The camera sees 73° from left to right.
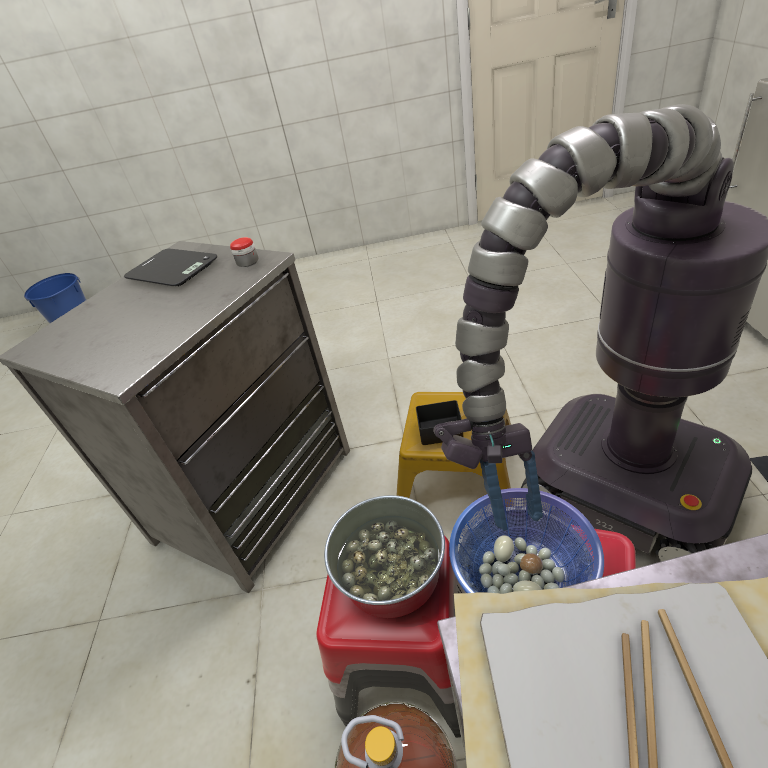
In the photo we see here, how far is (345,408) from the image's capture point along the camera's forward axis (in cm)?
209.1

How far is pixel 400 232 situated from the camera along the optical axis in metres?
3.189

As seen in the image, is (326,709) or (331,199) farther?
(331,199)

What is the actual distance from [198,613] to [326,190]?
232.2 centimetres

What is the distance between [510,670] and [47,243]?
338.5 cm

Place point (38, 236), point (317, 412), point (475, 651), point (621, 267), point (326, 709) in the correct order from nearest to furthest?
1. point (475, 651)
2. point (621, 267)
3. point (326, 709)
4. point (317, 412)
5. point (38, 236)

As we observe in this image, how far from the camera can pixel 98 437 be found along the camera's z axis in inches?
50.46

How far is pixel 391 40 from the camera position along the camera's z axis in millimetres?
2554

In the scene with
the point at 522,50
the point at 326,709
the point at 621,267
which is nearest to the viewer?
the point at 621,267

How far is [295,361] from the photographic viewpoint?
152.9 cm

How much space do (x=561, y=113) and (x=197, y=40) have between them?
75.62 inches

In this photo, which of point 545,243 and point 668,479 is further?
point 545,243

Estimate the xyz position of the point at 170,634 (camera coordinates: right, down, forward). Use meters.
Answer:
(-0.611, 0.717, 1.477)

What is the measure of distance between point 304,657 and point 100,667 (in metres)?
0.585

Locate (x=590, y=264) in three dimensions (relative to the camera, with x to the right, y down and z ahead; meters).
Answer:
(1.050, -0.607, 2.625)

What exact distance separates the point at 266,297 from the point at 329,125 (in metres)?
1.817

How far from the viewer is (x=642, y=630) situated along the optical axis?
599 mm

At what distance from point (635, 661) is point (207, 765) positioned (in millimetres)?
1110

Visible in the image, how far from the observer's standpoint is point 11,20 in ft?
7.695

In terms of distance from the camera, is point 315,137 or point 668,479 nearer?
point 668,479

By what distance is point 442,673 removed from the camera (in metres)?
0.999

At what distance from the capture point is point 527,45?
8.642ft

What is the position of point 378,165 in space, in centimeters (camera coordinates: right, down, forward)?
(-3.1, -123.7, 292.3)
